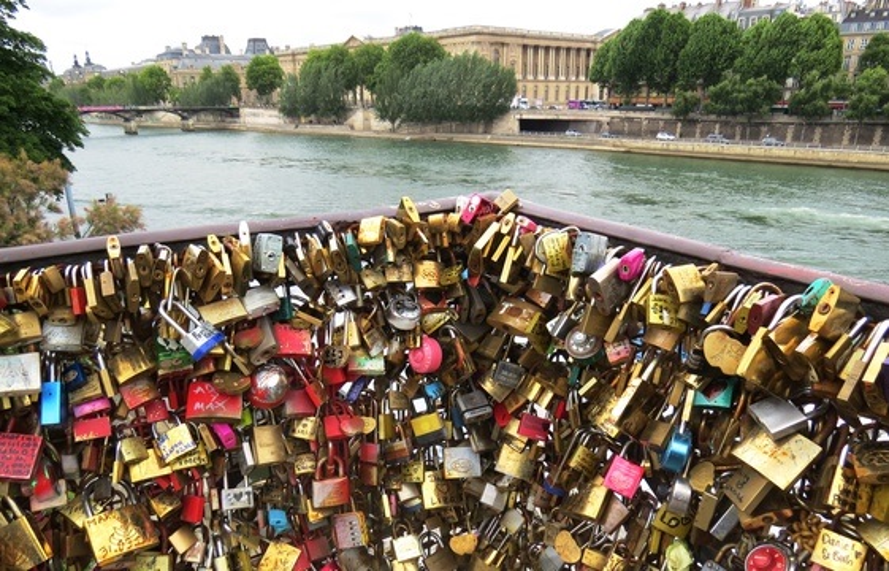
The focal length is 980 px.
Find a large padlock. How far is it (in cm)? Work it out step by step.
Pixel: (330, 482)
Endpoints: (328, 506), (331, 448)
Size in pixels = √((331 - 328)² + (506 - 448)²) = 58 px
Physical size ≈ 6.1 cm
Depth = focal length · physical size / size in pixels = 980 · 6.1 / 58 = 103.1 cm
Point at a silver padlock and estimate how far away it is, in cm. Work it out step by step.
Pixel: (782, 416)
Endpoints: (750, 414), (826, 410)
Size in pixels = √((826 - 750)² + (414 - 410)²) = 76 px
Physical size ≈ 6.1 cm
Depth = focal length · physical size / size in pixels = 980 · 6.1 / 76 = 78.7 cm
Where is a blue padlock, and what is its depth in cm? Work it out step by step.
Pixel: (680, 440)
Endpoints: (672, 471), (693, 389)
Size in pixels = √((693 - 672)² + (471 - 389)²) = 85 px
Physical size ≈ 7.4 cm
Depth = focal length · physical size / size in pixels = 980 · 7.4 / 85 = 85.3 cm
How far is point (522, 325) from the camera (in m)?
0.98
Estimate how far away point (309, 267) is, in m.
0.95
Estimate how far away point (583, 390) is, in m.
0.95
